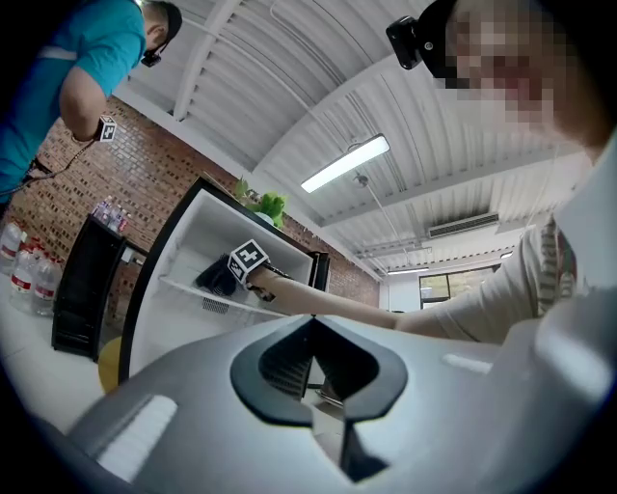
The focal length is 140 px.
The estimated depth of the point at (x=279, y=212) from the camera is 0.56 meters.
The depth at the point at (x=441, y=228) is 2.24 meters.
The point at (x=301, y=126) is at a depth of 1.39 meters.
Of the point at (x=226, y=291) and the point at (x=368, y=281), the one in front from the camera's view is the point at (x=226, y=291).
Measured from the camera, the point at (x=383, y=171) is 1.87 meters away.
The distance separating the point at (x=383, y=171) and the point at (x=301, y=126) is roughly 1.28 meters.
The point at (x=368, y=281) lies at a distance from the point at (x=279, y=212) of about 4.41 meters.
The camera is separated from the point at (x=389, y=120) by 1.24 meters.
